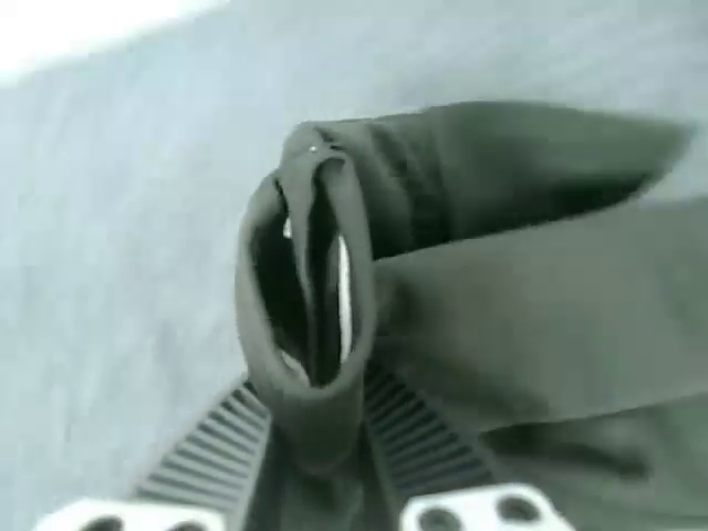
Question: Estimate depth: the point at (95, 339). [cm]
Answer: about 31.7 centimetres

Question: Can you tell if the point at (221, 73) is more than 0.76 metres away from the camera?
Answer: no

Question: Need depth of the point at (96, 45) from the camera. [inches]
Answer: about 14.8 inches

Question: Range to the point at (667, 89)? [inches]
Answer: about 12.1 inches

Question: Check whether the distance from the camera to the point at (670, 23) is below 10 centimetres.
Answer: no

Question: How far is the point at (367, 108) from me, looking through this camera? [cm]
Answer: about 33.4 centimetres

